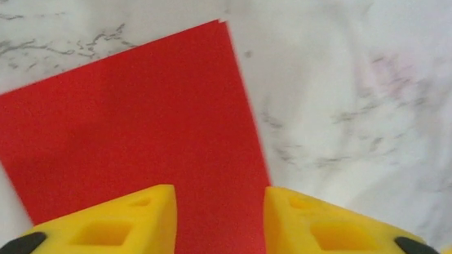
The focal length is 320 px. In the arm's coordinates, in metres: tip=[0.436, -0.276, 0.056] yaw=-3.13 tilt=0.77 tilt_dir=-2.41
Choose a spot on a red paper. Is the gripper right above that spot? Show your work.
Red paper: at (156, 113)
Where the gripper would land: (160, 172)
Offset right in the image ≈ -0.002 m
Offset up in the image ≈ 0.024 m
Image right, in the arm's axes = (cos(yaw), sin(yaw)) = (cos(-3.13), sin(-3.13)) = (-1.000, -0.012)
Image up, in the arm's axes = (-sin(yaw), cos(yaw)) = (0.012, -1.000)
Move = offset right × image right + offset up × image up = -0.002 × (-1.000, -0.012) + 0.024 × (0.012, -1.000) = (0.002, -0.024) m
New position = tip + move = (0.436, -0.276) + (0.002, -0.024) = (0.438, -0.300) m
Length of the move = √(0.002² + (-0.024)²) = 0.024 m
Lined up (within 0.02 m)? 0.024 ≥ 0.02, so no
